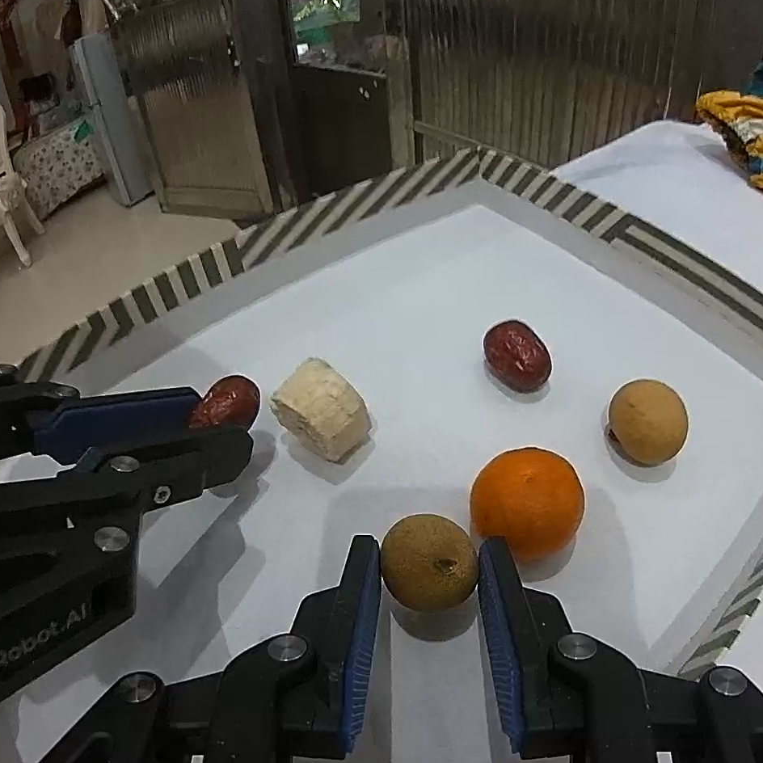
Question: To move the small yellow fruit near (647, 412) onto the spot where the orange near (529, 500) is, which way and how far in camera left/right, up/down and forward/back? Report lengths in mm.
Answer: 42 millimeters left, then 23 millimeters down, then 19 millimeters back

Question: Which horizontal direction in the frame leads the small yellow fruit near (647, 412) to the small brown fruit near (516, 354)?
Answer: Left

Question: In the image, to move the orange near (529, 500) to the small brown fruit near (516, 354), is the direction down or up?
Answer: Up

